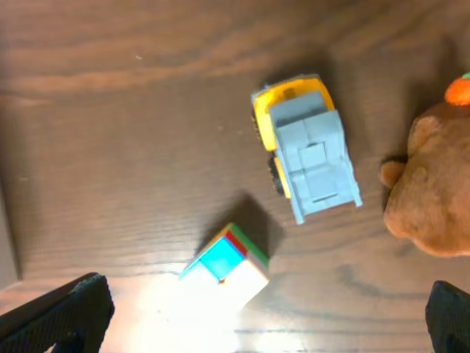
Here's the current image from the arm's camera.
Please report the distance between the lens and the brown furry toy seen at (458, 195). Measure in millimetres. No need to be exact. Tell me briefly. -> Roughly 207 mm from the viewpoint.
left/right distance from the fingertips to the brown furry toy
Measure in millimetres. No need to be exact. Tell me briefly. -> Should be 121 mm to the right.
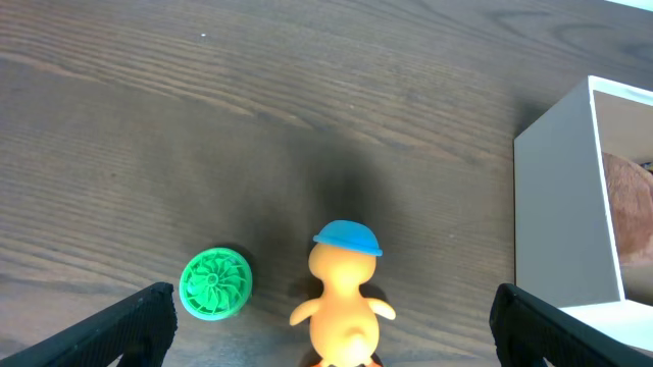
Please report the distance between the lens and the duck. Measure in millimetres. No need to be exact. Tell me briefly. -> Roughly 227 mm from the viewpoint.
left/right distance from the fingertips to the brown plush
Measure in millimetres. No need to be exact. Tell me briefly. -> Should be 229 mm to the right.
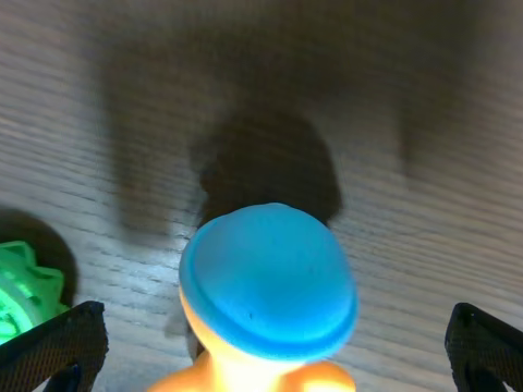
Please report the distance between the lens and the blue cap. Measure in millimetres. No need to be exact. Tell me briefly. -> Roughly 92 mm from the viewpoint.
